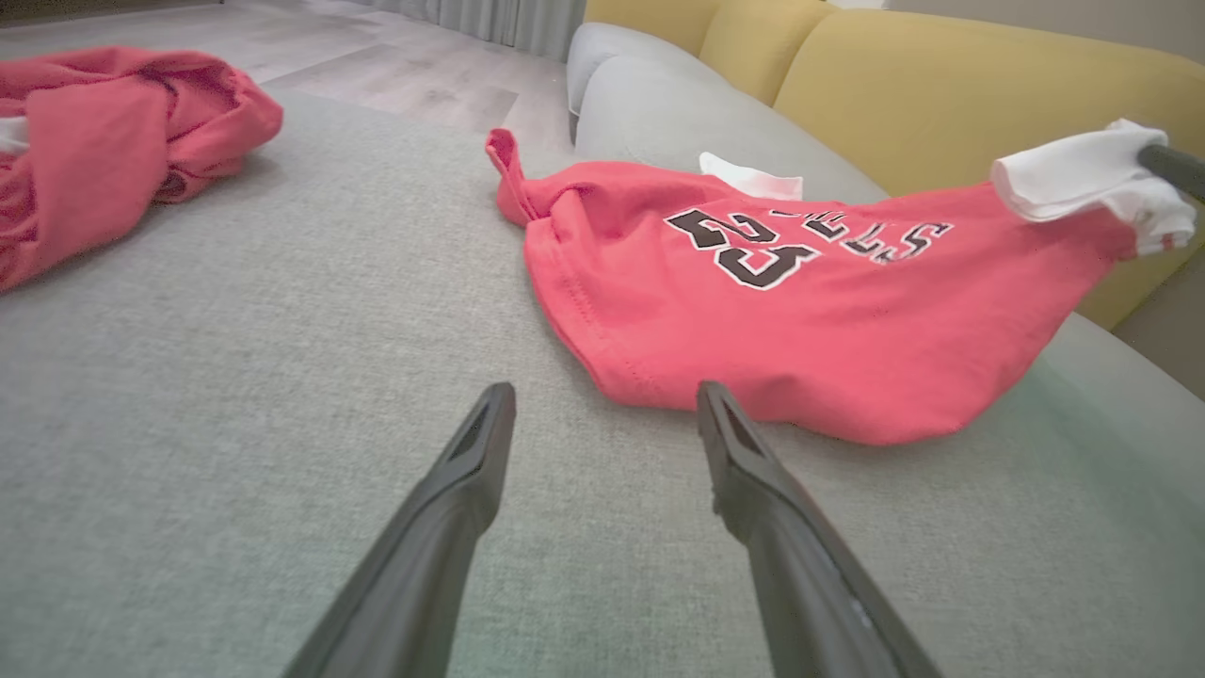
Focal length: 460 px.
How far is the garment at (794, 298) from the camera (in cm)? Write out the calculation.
Actual size: about 24.6 cm
Edges: (529, 269), (1058, 327)
Size in pixels = sqrt((1058 - 529)^2 + (327 - 269)^2) = 532 px
Distance from the camera = focal length * actual size / size in pixels = 460 * 24.6 / 532 = 21.3 cm
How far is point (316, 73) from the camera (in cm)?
156.9
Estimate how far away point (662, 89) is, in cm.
94.1
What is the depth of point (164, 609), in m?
0.11
